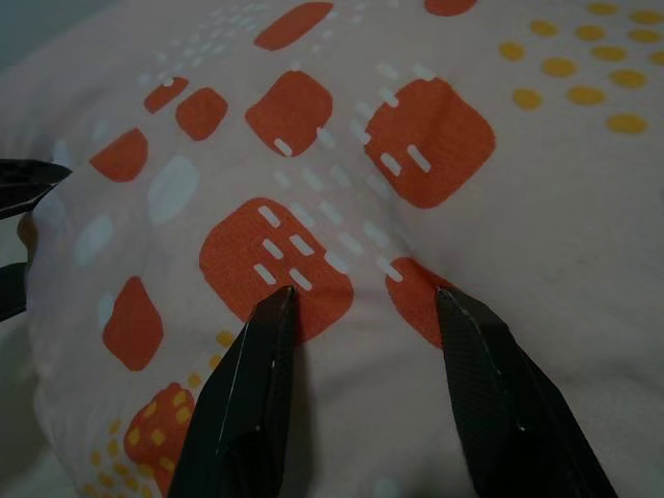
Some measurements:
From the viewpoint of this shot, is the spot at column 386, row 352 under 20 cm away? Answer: Yes
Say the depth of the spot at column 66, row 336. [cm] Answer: Its depth is about 15.3 cm.
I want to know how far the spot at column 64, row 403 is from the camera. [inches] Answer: Roughly 5.5 in from the viewpoint.
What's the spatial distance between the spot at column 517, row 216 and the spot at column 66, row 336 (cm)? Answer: It comes to 15.7 cm.
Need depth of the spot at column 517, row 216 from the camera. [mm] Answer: It's about 106 mm away.
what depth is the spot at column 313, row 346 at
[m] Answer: 0.109 m from the camera.
